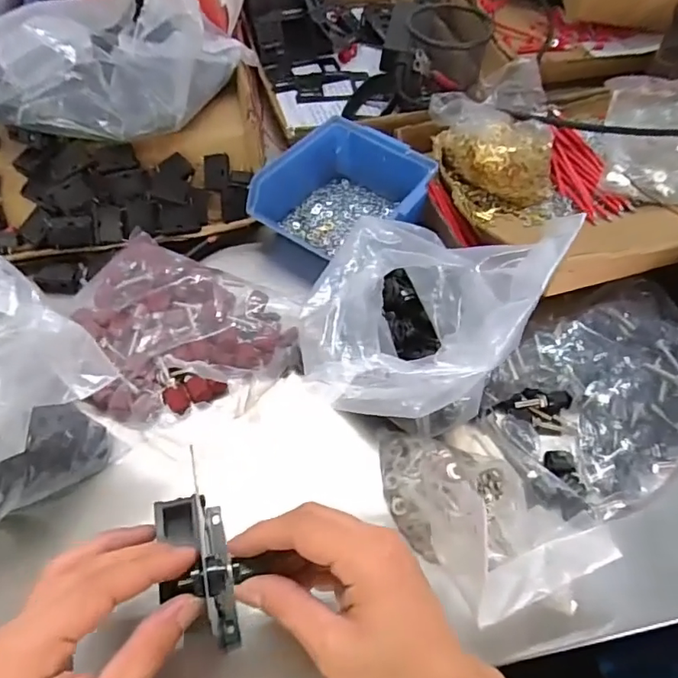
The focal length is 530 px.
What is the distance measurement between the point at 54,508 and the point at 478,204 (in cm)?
44.9

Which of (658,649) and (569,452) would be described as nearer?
(569,452)

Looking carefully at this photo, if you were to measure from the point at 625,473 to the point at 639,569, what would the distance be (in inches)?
2.51

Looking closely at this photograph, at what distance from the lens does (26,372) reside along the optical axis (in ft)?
1.038

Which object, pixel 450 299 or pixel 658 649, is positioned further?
pixel 658 649

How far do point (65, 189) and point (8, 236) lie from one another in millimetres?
70

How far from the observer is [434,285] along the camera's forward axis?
0.406m

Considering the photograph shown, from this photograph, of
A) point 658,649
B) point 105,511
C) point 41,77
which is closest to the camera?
point 105,511

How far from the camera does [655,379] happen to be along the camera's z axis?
40.4 cm

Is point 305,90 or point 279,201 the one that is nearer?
point 279,201

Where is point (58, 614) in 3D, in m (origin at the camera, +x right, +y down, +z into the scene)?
(-0.119, 0.117, 0.225)

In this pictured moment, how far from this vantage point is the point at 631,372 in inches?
15.64

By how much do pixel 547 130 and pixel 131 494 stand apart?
0.504m

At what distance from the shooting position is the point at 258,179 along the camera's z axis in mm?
470

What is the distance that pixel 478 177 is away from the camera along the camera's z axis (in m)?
0.510

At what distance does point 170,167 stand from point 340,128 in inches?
6.46

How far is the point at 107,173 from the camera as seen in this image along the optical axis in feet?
1.599

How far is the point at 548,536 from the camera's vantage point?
1.014 ft

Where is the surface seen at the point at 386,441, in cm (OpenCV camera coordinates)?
(3.5, 7.5, 38.6)

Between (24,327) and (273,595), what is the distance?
191 mm

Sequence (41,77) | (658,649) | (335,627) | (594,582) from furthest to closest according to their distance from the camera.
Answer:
(658,649) > (41,77) > (594,582) > (335,627)

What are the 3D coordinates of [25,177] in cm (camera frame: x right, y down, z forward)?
(-28.7, -14.8, 48.5)

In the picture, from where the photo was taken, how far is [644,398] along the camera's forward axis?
0.398m
